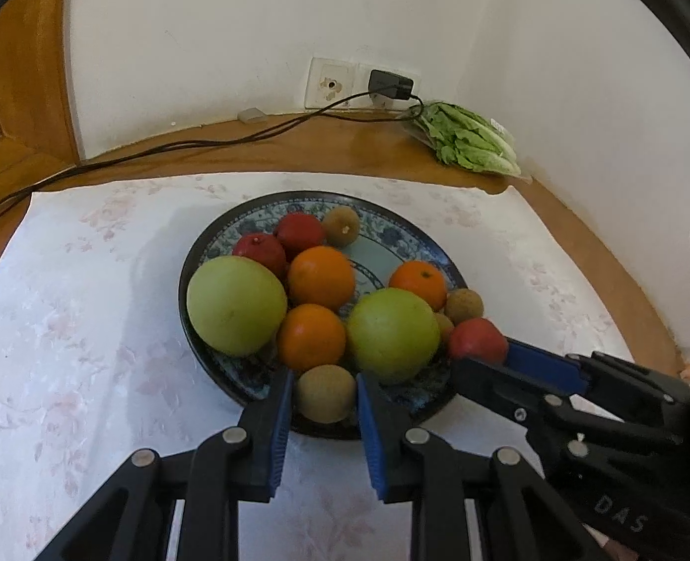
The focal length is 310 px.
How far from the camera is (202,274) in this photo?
114 millimetres

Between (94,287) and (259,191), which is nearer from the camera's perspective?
(94,287)

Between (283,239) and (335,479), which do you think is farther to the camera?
(283,239)

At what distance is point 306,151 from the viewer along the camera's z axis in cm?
33.1

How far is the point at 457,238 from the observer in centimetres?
26.8

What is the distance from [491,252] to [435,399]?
18.4 cm

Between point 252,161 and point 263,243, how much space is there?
186 millimetres

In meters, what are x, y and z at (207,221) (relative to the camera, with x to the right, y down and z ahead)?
(-0.103, -0.046, 0.211)

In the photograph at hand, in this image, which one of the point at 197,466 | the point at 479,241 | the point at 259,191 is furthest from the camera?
the point at 479,241

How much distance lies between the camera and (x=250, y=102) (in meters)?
0.363

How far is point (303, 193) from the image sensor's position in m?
0.222

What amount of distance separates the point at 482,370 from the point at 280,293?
9.1cm

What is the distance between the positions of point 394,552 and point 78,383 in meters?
0.177

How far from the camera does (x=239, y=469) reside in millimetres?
64

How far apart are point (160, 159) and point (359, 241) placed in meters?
0.238

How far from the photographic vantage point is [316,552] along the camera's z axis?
0.296 ft

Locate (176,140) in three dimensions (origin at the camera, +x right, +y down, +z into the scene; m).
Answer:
(-0.201, -0.176, 0.303)

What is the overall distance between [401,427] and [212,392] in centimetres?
9.2

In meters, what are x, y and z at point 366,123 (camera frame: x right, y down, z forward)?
(0.038, -0.251, 0.441)

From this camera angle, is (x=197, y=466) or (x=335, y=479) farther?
(x=335, y=479)

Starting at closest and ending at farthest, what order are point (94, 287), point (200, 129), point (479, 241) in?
point (94, 287) < point (479, 241) < point (200, 129)

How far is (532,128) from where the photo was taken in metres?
0.513

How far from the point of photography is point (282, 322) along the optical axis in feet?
0.416
